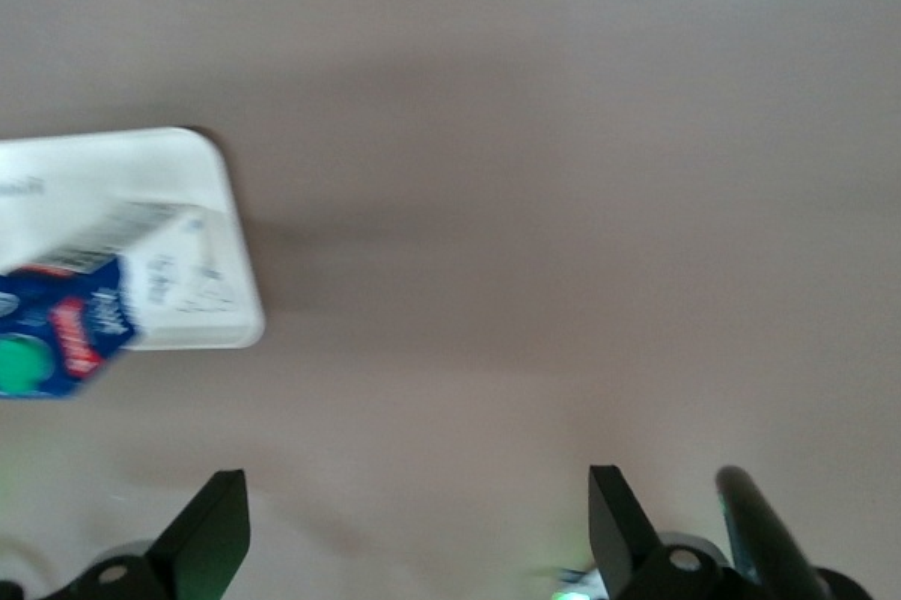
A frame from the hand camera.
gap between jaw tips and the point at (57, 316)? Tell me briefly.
33.0 cm away.
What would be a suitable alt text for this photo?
A blurry view past dark gripper fingers of a small box on a white tray-like object at the left.
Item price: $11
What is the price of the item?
$11
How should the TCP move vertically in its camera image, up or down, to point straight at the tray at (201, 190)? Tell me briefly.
Looks like up.
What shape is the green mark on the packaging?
Round, like a circle
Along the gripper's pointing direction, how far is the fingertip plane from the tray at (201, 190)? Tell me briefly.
Roughly 36.9 cm.
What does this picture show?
A plain greyish-beige surface with a white, round-cornered object and a blue, white and red box at the left, and dark gripper parts along the bottom edge.
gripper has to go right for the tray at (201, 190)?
No
